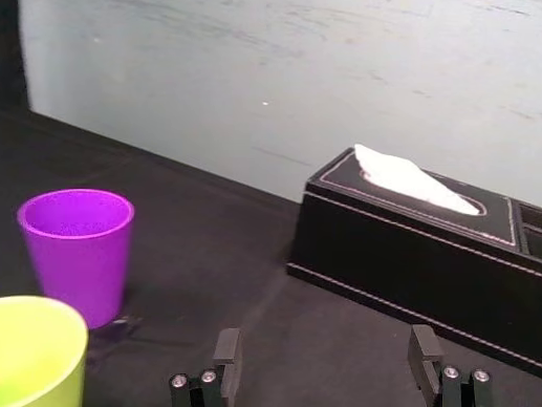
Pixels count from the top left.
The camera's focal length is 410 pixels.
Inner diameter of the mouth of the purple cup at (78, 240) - 6.4cm
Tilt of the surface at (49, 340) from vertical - 8 degrees
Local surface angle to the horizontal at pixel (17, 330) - 81 degrees
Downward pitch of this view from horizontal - 26 degrees
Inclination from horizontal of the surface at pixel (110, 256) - 83 degrees
